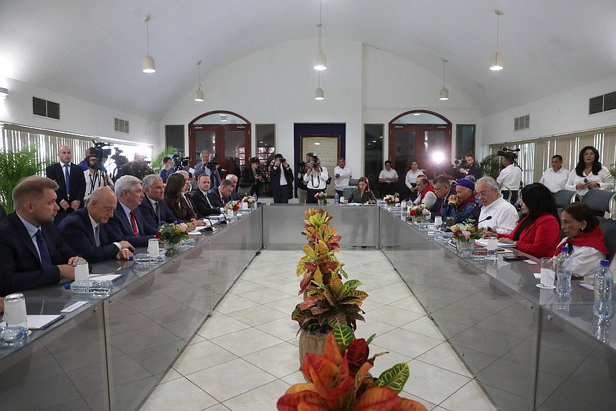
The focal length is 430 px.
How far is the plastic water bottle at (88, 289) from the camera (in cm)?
195.7
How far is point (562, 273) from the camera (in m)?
1.964
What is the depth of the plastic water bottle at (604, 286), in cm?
169.4
